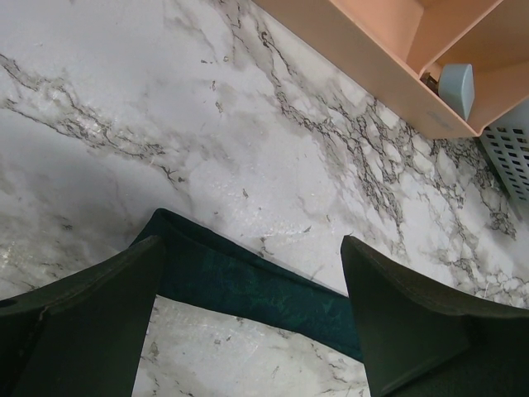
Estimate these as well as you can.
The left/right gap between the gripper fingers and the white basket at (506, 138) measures 21.5 cm right.
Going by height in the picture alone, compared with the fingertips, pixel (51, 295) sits lower.
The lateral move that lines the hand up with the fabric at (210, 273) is 2.8 cm left.
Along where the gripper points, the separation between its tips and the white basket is 14.0 cm.
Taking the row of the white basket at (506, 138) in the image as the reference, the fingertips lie below it.
